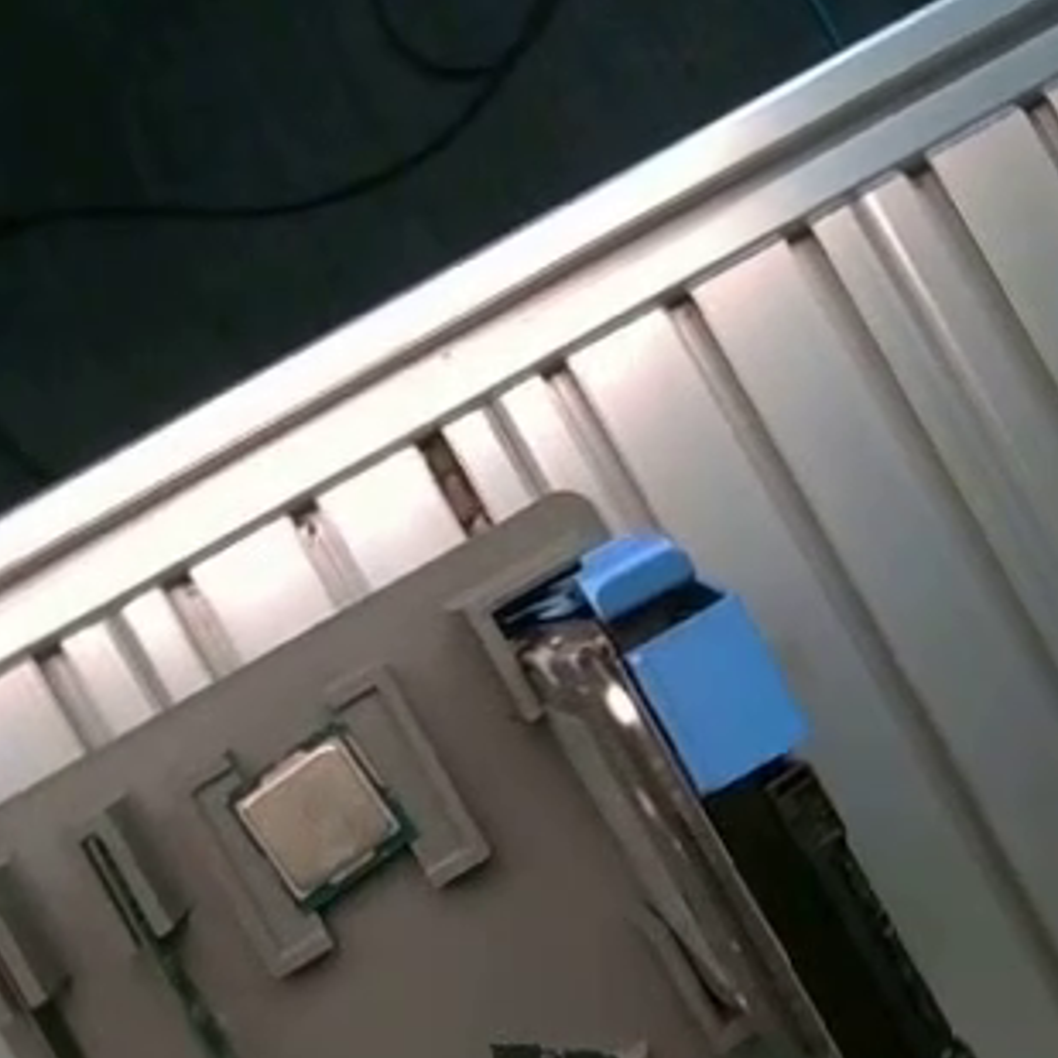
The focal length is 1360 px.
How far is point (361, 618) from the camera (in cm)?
36.6
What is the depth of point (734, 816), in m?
0.219
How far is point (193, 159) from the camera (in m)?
1.185
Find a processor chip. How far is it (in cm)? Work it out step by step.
Position in the image: (316, 813)
Opposite edges: (282, 765), (359, 874)
Size in pixels = √((359 − 282)² + (874 − 765)²) = 133 px
Actual size ≈ 3.5 cm
Distance from the camera = focal length × actual size ÷ size in pixels = 1360 × 3.5 ÷ 133 = 35.8 cm
